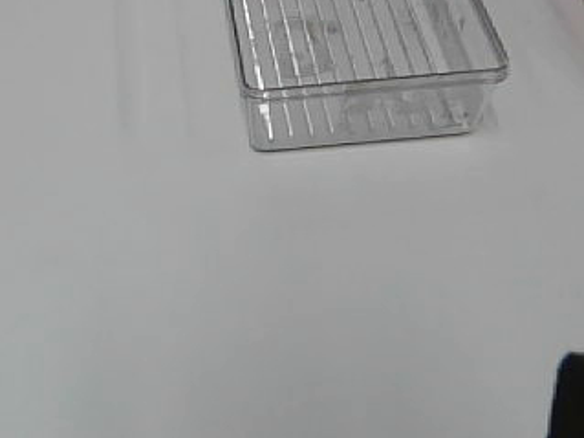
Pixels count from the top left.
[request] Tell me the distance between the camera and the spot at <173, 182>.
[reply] Somewhere near 465 mm.
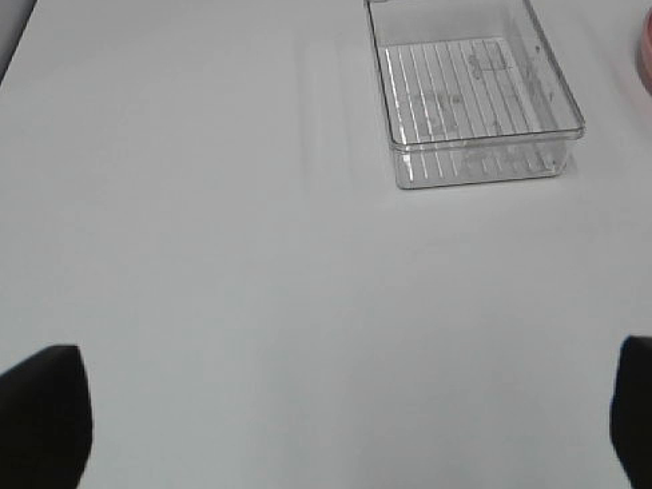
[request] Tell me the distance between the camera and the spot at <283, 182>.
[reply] Somewhere near 489 mm.
